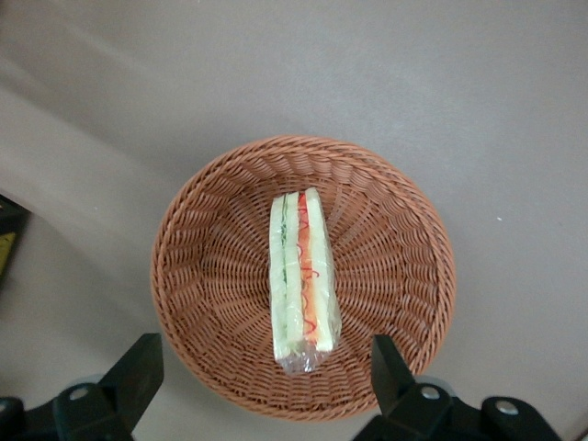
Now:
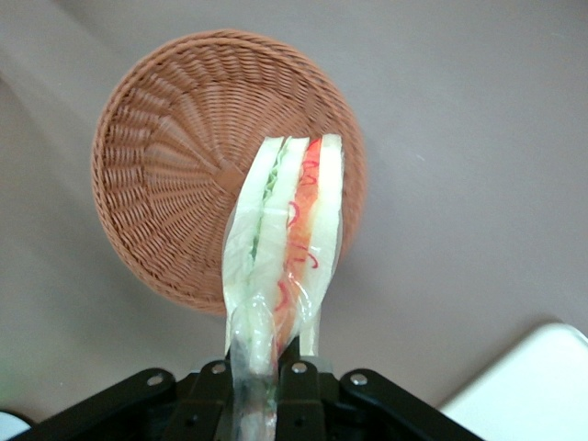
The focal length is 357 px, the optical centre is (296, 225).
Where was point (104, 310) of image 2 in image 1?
[186, 419]
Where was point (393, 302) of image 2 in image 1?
[488, 367]
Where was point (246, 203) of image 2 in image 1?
moved
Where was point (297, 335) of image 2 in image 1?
moved
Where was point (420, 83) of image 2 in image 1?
[487, 141]
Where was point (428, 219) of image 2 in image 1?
[515, 279]
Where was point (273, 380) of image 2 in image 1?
moved
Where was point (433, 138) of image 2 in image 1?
[509, 196]
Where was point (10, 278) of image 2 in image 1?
hidden
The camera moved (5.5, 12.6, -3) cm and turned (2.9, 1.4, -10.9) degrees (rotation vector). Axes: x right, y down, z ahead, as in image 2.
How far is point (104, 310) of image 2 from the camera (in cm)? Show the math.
Same point in image 1: (186, 419)
Lens distortion: small
Corrected for the turn = (186, 419) rotated by (-2.9, -1.4, 10.9) degrees = (135, 419)
Disparity in y = 419 - 310 = 109 px
Pixels from centre = 419 - 225 = 194 px
Depth = (focal length * move down - pixels from centre * move ahead) / disparity = (357 * 12.6 - 194 * (-3)) / 109 = (4498.2 - (-582)) / 109 = 5080.2 / 109 = 46.6 cm
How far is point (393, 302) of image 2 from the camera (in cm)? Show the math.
Same point in image 1: (488, 367)
Lens distortion: small
Corrected for the turn = (488, 367) rotated by (-2.9, -1.4, 10.9) degrees = (449, 420)
Disparity in y = 420 - 302 = 118 px
Pixels from centre = 420 - 225 = 195 px
Depth = (focal length * move down - pixels from centre * move ahead) / disparity = (357 * 12.6 - 195 * (-3)) / 118 = (4498.2 - (-585)) / 118 = 5083.2 / 118 = 43.1 cm
